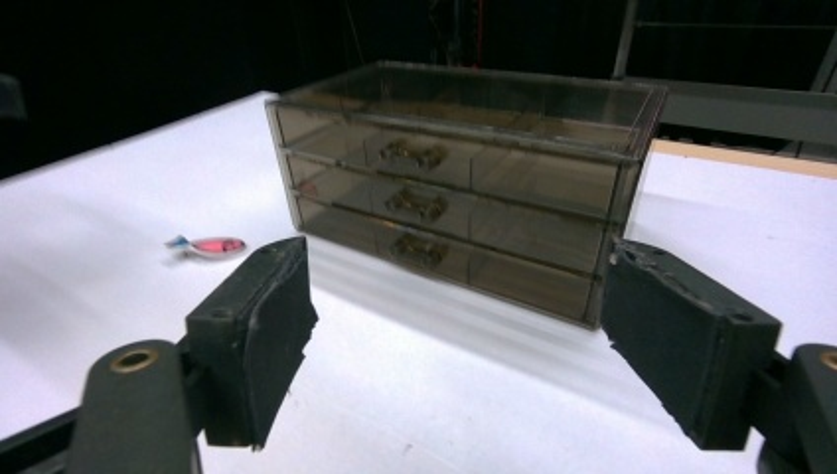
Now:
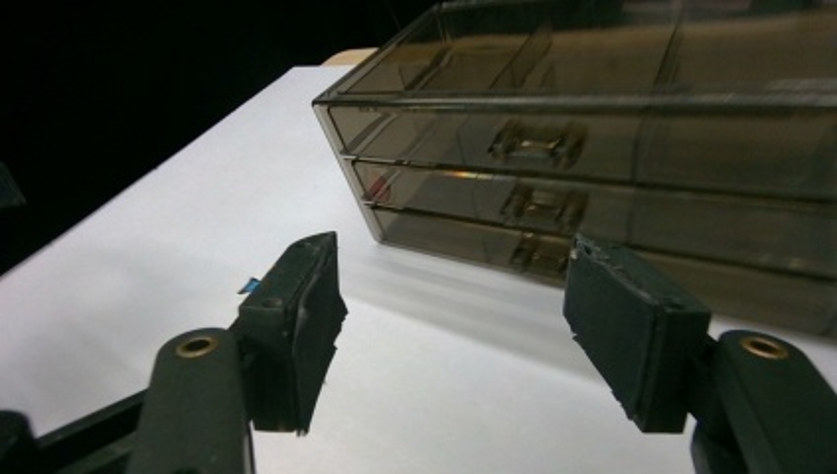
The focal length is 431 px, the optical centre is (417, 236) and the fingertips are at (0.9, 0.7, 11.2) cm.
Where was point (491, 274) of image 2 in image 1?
[376, 261]
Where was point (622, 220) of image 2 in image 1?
[465, 220]
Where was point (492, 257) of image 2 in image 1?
[380, 248]
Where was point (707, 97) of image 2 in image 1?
[527, 137]
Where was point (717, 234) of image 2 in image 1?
[523, 236]
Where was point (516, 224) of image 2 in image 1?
[396, 218]
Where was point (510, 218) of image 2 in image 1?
[391, 210]
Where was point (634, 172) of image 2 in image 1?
[471, 182]
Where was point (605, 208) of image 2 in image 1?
[453, 209]
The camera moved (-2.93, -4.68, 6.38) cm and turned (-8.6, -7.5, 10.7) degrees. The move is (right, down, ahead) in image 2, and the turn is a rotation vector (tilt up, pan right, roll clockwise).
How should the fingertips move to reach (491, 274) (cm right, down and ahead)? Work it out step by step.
Match in image 1: (376, 261)
Lens distortion: small
With the camera's turn undone = (376, 261) rotated by (8.6, 7.5, -10.7) degrees = (432, 198)
Parallax in y = 198 − 274 = -76 px
Pixels from centre = 198 − 236 = -38 px
Depth = (focal length × move down − pixels from centre × move ahead) ÷ parallax = (431 × (-4.68) − (-38) × 6.38) ÷ (-76) = (-2017.08 − (-242.44)) ÷ (-76) = -1774.64 ÷ (-76) = 23.4 cm
Right of the camera = (x − centre x) × depth ÷ focal length = (491 − 417) × 23.4 ÷ 431 = 4.0 cm
Down from the camera = (y − centre y) × depth ÷ focal length = (274 − 236) × 23.4 ÷ 431 = 2.1 cm
Offset = (right, down, depth) − fingertips = (4.0, 2.1, 23.4) − (0.9, 0.7, 11.2) = (3.1, 1.4, 12.2) cm
If I closed now, would that point be between the fingertips? no
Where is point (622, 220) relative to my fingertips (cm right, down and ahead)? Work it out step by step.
Match in image 1: (465, 220)
Lens distortion: small
With the camera's turn undone = (465, 220) rotated by (8.6, 7.5, -10.7) degrees = (514, 139)
Parallax in x = 514 − 622 = -108 px
Pixels from centre = 514 − 417 = 97 px
Depth = (focal length × move right − pixels from centre × move ahead) ÷ parallax = (431 × (-2.93) − 97 × 6.38) ÷ (-108) = (-1262.83 − 618.86) ÷ (-108) = -1881.69 ÷ (-108) = 17.4 cm
Right of the camera = (x − centre x) × depth ÷ focal length = (622 − 417) × 17.4 ÷ 431 = 8.3 cm
Down from the camera = (y − centre y) × depth ÷ focal length = (220 − 236) × 17.4 ÷ 431 = -0.6 cm
Offset = (right, down, depth) − fingertips = (8.3, -0.6, 17.4) − (0.9, 0.7, 11.2) = (7.4, -1.3, 6.2) cm
If I closed now, would that point be between the fingertips? no
